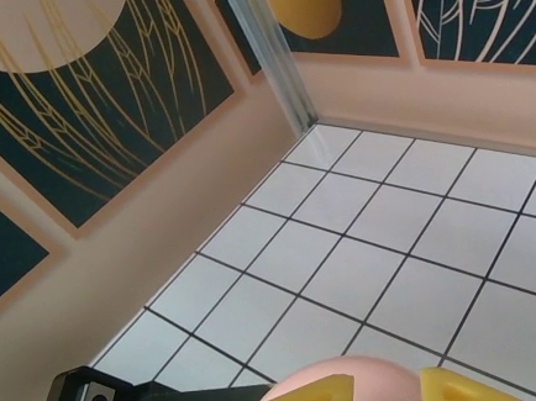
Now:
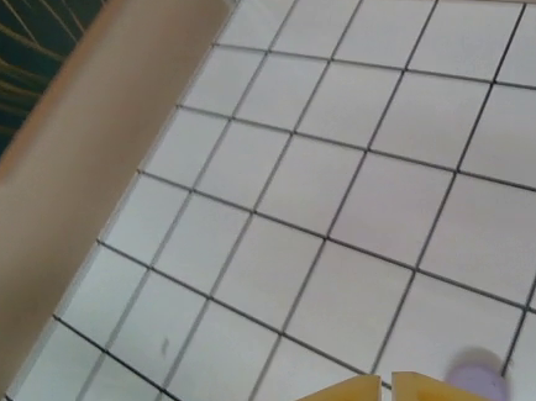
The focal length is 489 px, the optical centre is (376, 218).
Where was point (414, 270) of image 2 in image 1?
[442, 357]
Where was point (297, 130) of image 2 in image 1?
[346, 233]
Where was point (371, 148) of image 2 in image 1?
[411, 254]
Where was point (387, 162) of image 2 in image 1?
[424, 266]
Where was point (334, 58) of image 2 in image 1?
[385, 182]
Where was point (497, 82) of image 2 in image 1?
[523, 213]
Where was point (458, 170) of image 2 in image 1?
[487, 278]
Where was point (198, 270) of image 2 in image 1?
[238, 341]
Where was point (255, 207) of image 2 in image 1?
[300, 292]
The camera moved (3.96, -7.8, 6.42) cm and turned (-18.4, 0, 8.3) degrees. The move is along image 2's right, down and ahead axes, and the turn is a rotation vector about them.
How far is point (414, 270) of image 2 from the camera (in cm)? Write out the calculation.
In image 1: (442, 357)
Lens distortion: small
Without the rotation = (442, 357) rotated by (18.4, 0, -8.3) degrees = (447, 186)
Parallax in y = 186 - 270 = -84 px
Pixels from centre = 186 - 218 = -32 px
Depth = (focal length * move down - pixels from centre * move ahead) / parallax = (489 * (-7.8) - (-32) * 6.42) / (-84) = (-3814.2 - (-205.44)) / (-84) = -3608.76 / (-84) = 43.0 cm
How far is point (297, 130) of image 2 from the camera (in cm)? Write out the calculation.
In image 1: (346, 233)
Lens distortion: small
Without the rotation = (346, 233) rotated by (18.4, 0, -8.3) degrees = (336, 77)
Parallax in y = 77 - 130 = -53 px
Pixels from centre = 77 - 218 = -141 px
Depth = (focal length * move down - pixels from centre * move ahead) / parallax = (489 * (-7.8) - (-141) * 6.42) / (-53) = (-3814.2 - (-905.22)) / (-53) = -2908.98 / (-53) = 54.9 cm
